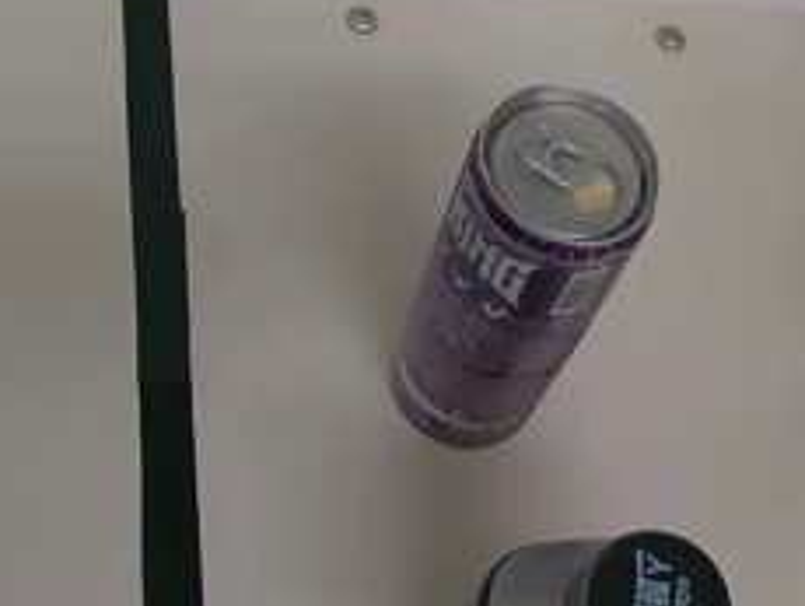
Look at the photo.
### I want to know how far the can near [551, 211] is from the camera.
approx. 39.4 cm

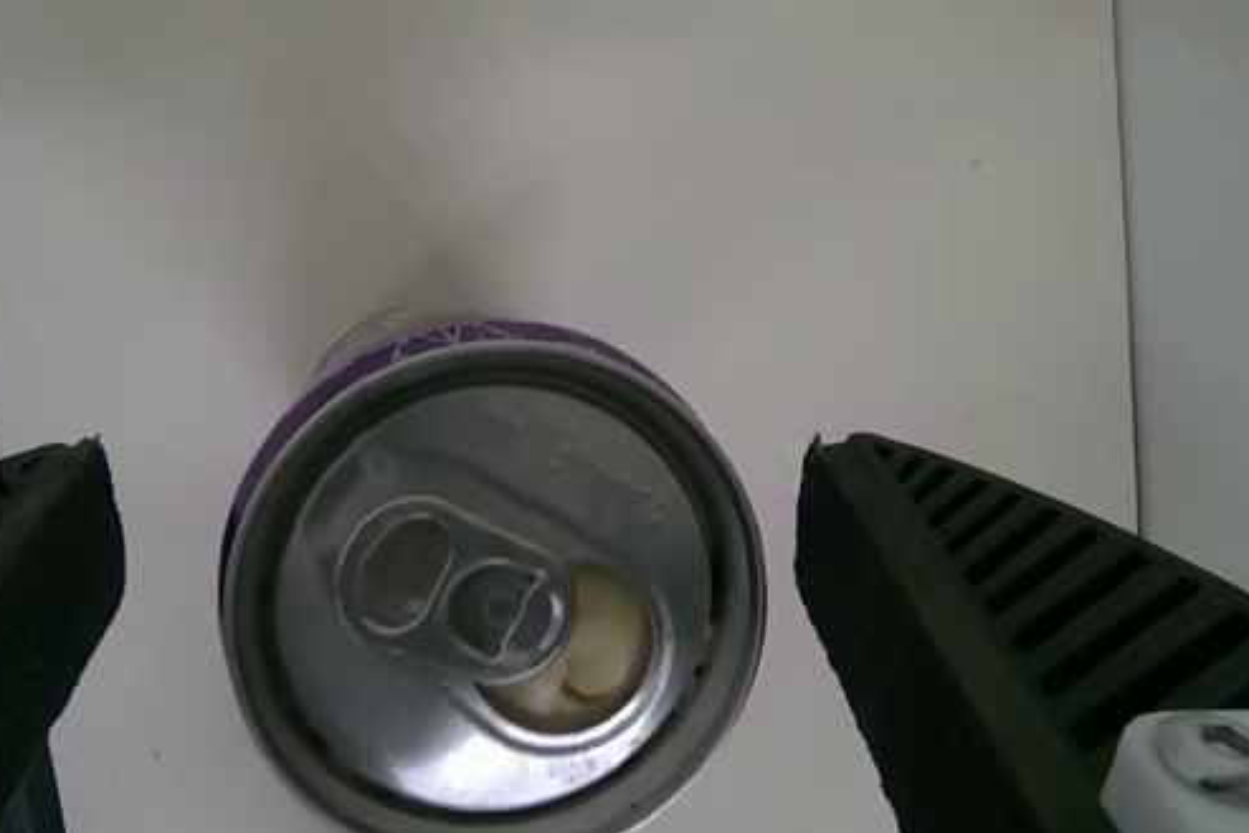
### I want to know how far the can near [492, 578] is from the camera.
approx. 9.8 cm

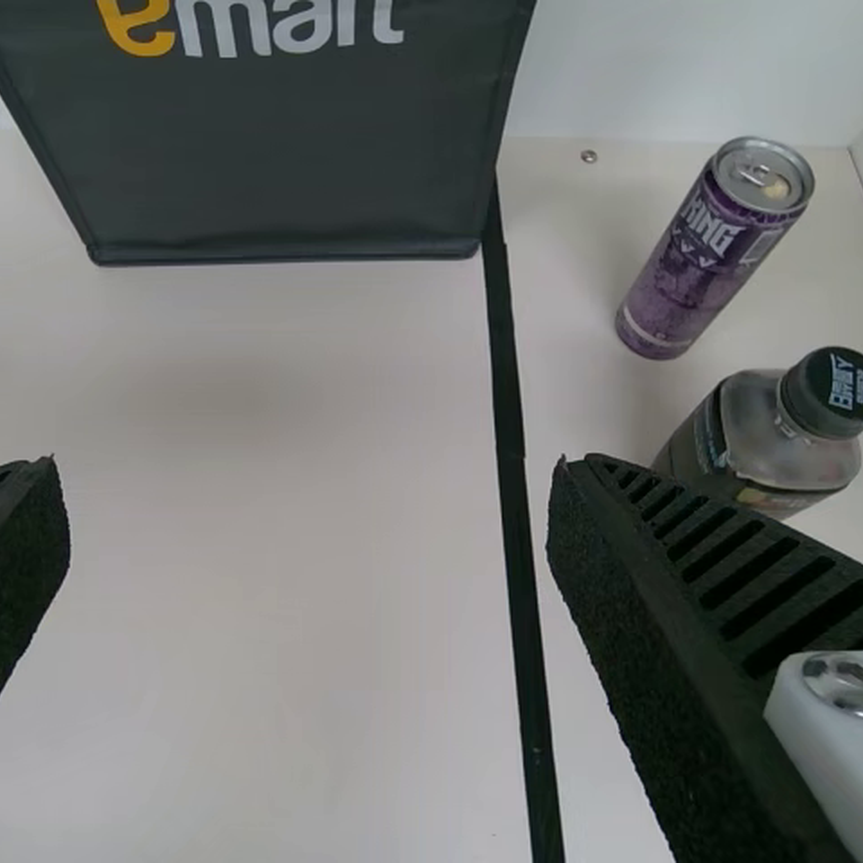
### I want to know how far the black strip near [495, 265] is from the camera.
approx. 53.6 cm

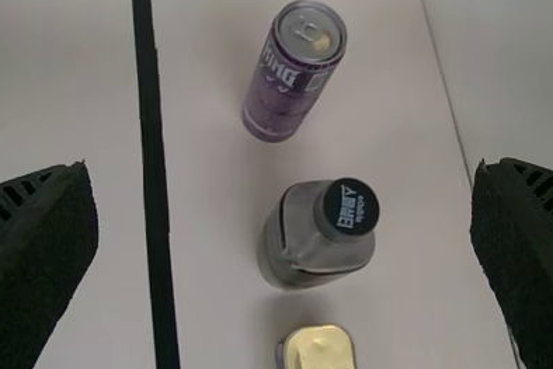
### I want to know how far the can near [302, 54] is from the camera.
approx. 39.6 cm

